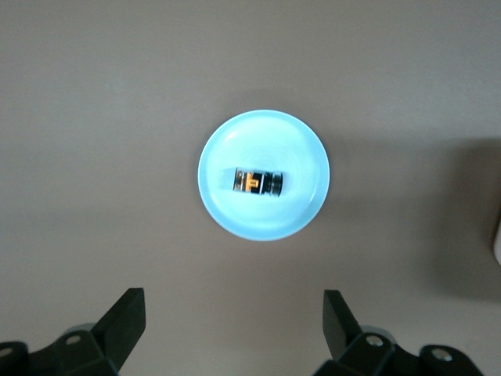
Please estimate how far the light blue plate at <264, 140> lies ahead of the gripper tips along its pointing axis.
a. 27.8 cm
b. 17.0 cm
a. 27.8 cm
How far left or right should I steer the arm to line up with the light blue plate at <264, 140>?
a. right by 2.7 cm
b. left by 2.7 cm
a. right by 2.7 cm
